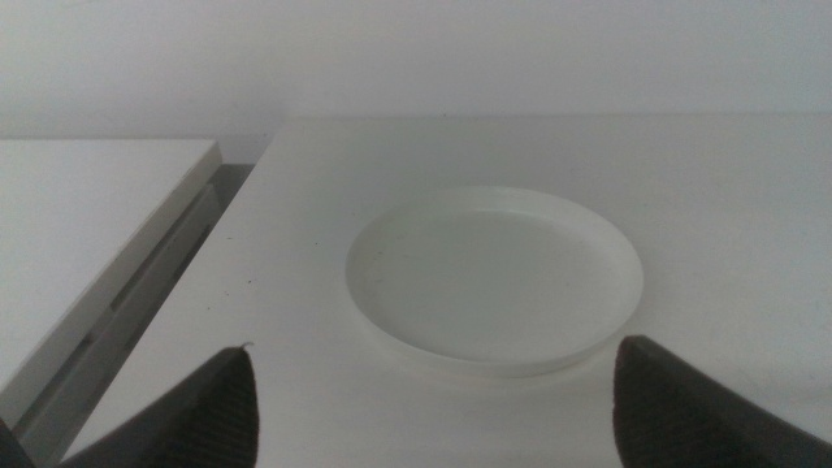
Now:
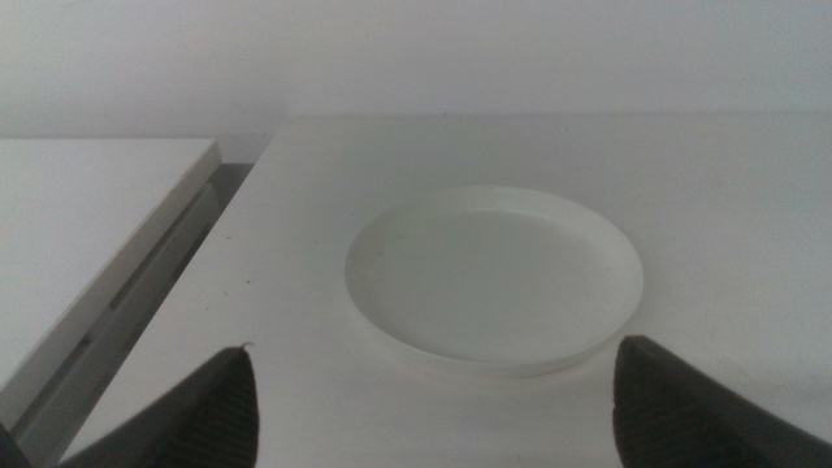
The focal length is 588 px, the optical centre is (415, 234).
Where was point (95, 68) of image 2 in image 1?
[96, 69]
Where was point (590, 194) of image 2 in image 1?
[590, 194]
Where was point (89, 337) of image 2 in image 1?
[90, 337]
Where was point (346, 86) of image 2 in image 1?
[346, 87]
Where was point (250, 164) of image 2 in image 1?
[250, 165]
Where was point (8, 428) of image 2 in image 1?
[10, 427]
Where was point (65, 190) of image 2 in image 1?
[66, 190]
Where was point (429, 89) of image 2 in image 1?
[429, 89]
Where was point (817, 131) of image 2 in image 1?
[816, 132]
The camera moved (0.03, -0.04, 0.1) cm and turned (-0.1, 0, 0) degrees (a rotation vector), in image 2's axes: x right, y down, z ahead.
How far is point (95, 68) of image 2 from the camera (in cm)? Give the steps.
Match in image 1: (96, 69)
Lens distortion: small
With the camera's turn undone = (96, 69) rotated by (0.1, 0, 0) degrees = (96, 68)
Parallax in x = 96 - 95 = 1 px, too small to triangulate
Depth ≈ 60.5 cm
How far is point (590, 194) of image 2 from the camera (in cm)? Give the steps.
Match in image 1: (590, 194)
Lens distortion: small
With the camera's turn undone = (590, 194) rotated by (0.1, 0, 0) degrees = (590, 193)
Parallax in y = 193 - 194 = -1 px, too small to triangulate
Depth ≈ 47.0 cm
